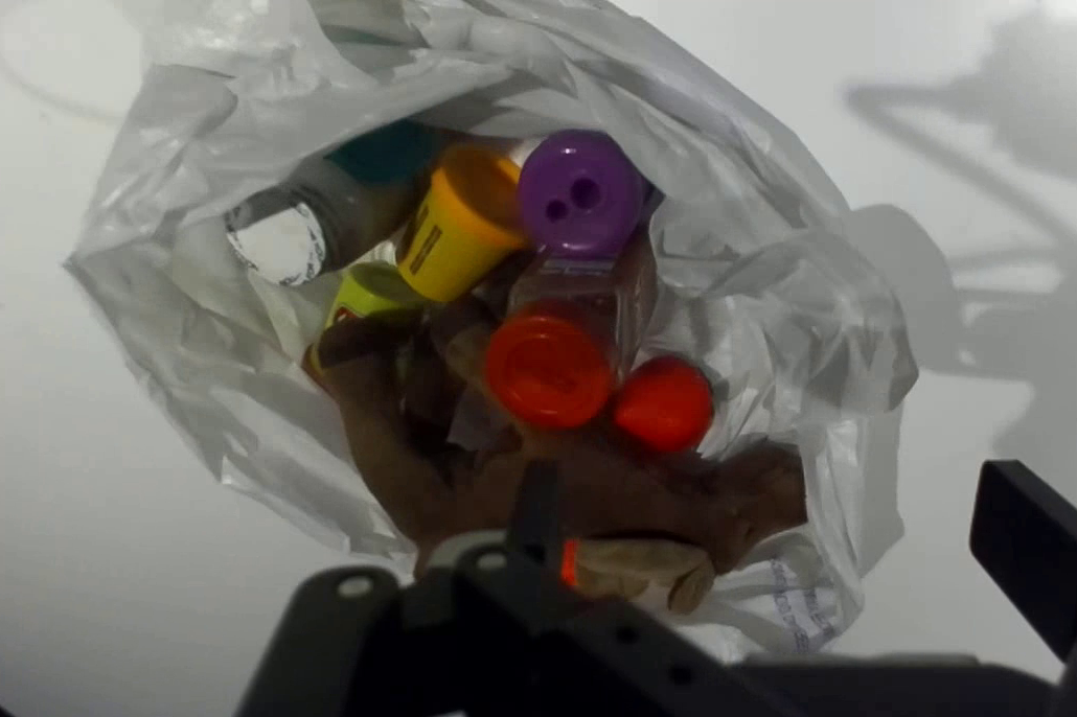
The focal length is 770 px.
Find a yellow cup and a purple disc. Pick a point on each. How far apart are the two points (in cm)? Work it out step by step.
Yellow cup: pixel (468, 233), depth ~ 30.3 cm
Purple disc: pixel (579, 184), depth ~ 27.6 cm
Gap across the image ~ 4.7 cm
Depth gap = 30.3 - 27.6 = 2.7 cm
Total distance = sqrt(gap across the image**2 + depth gap**2) = sqrt(4.7**2 + 2.7**2) = 5.4 cm
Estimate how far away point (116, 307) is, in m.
0.271
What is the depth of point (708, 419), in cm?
34.9
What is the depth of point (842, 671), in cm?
9.6
